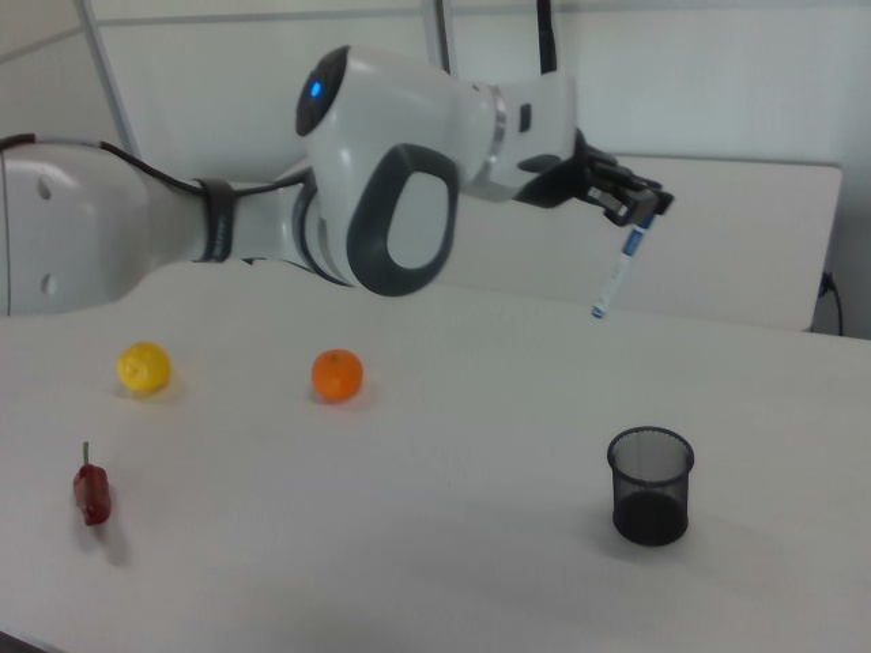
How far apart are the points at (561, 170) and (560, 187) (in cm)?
1.5
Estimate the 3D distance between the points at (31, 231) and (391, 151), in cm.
24.0
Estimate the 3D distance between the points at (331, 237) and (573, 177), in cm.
21.2
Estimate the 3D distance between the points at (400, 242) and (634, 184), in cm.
25.4
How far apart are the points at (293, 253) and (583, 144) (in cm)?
25.6
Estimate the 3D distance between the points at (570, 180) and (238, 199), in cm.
26.9
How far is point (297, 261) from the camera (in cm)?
68.9
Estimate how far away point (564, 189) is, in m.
0.685
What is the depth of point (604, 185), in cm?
69.3
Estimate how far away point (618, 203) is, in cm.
69.1
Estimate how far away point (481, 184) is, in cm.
64.8
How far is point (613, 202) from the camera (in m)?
0.694
